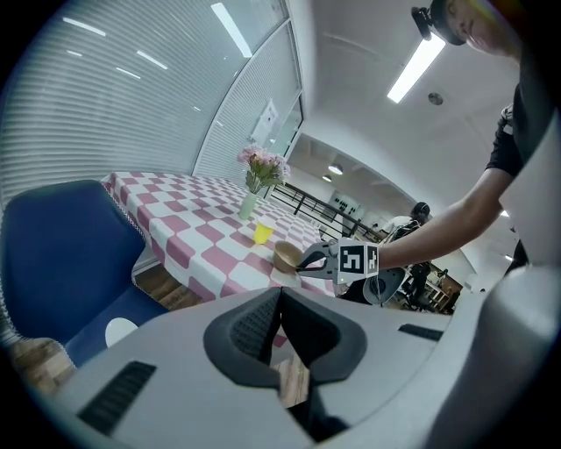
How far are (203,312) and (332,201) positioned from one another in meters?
4.672

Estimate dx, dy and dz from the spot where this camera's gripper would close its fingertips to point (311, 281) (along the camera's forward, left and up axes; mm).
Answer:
(302, -84, -141)

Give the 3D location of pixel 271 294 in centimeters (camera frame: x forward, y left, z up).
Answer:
(9.5, 1.0, -5.6)

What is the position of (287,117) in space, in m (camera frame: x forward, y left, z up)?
(1.788, -0.053, 1.687)

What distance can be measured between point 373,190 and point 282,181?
14.363 ft

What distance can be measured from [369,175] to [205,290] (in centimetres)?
460.8

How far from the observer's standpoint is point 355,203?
4.142 m

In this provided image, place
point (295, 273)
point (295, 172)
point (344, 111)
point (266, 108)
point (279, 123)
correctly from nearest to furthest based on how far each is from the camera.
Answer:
point (295, 273) → point (266, 108) → point (279, 123) → point (344, 111) → point (295, 172)

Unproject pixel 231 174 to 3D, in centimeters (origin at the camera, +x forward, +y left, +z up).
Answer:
(137.8, 58.0, 53.2)

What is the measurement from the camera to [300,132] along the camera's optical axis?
272.5 centimetres

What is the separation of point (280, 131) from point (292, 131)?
0.793 m

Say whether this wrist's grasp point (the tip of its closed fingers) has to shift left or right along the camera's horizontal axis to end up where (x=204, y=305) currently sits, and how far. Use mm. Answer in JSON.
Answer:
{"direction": "left", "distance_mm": 58}

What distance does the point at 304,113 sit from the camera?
229.5cm

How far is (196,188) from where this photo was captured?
2.211 feet

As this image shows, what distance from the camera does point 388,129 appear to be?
2.285 meters

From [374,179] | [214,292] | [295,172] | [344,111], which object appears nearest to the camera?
[214,292]

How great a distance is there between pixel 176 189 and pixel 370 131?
3.755 metres

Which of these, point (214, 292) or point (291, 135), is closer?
point (214, 292)

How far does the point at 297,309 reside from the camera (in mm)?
83

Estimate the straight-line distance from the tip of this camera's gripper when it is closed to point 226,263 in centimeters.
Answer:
24.5

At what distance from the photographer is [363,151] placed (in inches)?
101.76

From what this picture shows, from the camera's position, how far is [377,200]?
12.432 feet

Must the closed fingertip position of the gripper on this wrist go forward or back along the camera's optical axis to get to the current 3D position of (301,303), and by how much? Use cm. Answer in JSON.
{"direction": "back", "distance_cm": 3.0}

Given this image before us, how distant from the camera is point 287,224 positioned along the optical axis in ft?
2.894

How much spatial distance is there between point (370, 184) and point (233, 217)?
4.474 m

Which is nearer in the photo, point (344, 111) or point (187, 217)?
point (187, 217)

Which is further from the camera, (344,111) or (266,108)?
(344,111)
